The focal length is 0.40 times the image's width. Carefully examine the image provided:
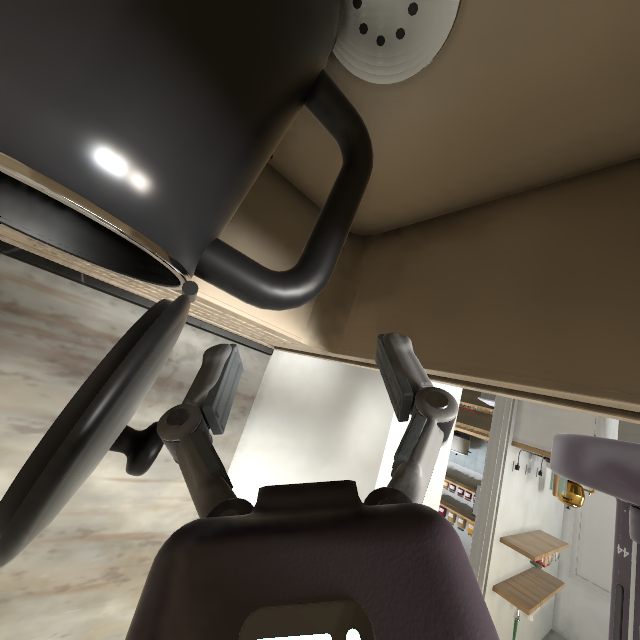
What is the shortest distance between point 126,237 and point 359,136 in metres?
0.164

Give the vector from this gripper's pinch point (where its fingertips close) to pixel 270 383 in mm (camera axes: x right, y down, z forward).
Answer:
(-111, 133, 529)

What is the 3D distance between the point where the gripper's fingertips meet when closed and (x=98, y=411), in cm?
7.2

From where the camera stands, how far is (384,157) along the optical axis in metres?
0.265

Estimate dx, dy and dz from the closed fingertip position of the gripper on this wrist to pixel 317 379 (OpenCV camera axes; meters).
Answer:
(-0.002, 0.142, 0.616)

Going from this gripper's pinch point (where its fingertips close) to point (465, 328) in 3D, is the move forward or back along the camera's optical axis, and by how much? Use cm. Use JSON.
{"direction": "forward", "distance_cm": 12.2}

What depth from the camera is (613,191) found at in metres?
0.200

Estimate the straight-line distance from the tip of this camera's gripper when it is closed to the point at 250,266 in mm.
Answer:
63

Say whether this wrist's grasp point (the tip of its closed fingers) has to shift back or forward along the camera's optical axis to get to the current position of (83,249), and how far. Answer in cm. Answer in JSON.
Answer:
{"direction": "forward", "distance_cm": 5.3}

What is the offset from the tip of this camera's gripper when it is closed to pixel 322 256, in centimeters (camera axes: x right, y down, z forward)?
(0.6, -5.5, 4.9)

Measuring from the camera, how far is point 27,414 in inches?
15.58

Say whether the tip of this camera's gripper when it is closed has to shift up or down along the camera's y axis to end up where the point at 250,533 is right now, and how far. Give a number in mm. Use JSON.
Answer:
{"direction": "down", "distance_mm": 22}

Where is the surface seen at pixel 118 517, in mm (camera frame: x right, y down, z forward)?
(-338, 332, 464)

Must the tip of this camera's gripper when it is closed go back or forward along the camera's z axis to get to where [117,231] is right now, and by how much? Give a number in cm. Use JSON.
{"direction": "back", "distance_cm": 2.5}

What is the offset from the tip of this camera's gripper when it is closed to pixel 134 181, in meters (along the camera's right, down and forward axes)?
(-0.058, -0.063, -0.025)

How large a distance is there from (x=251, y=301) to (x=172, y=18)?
4.33 inches

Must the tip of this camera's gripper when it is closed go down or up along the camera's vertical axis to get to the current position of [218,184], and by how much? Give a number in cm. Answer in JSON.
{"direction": "up", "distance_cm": 7.7}

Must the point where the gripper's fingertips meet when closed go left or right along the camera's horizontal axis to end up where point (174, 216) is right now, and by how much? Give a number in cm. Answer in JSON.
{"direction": "left", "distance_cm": 5.3}

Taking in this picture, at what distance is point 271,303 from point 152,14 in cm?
11.4

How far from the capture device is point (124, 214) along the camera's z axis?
0.309 ft
